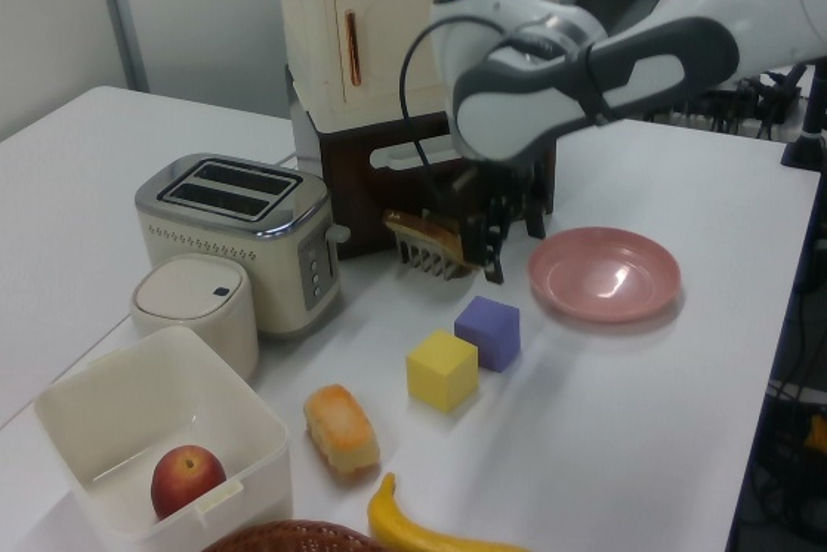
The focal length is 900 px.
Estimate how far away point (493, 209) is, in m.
0.989
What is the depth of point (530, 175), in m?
0.979
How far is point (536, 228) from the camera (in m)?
1.084
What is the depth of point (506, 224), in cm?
100.3
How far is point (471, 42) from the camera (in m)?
0.871
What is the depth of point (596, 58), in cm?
71.3
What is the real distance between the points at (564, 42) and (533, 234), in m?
0.335
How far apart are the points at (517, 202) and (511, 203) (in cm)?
1.9
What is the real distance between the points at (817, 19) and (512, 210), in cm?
42.1
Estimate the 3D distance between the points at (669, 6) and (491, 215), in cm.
35.6
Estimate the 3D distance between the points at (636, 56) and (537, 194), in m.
0.393
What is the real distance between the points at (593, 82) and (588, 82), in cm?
0.5
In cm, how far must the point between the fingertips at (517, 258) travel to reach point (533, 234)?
4.4
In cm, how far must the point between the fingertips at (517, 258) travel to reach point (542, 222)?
5.2
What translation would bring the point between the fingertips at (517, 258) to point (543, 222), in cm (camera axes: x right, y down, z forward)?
3.3, -4.2, 0.6
